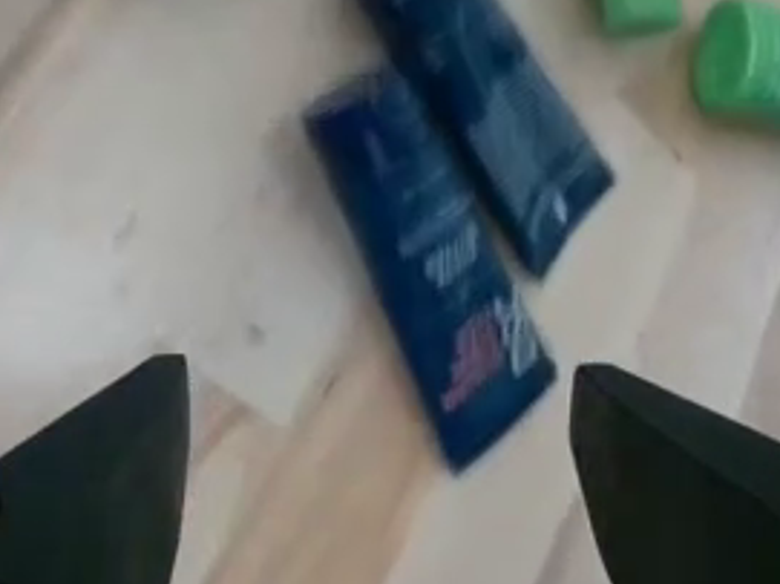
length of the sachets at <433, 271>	0.103 meters
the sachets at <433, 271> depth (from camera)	0.231 meters
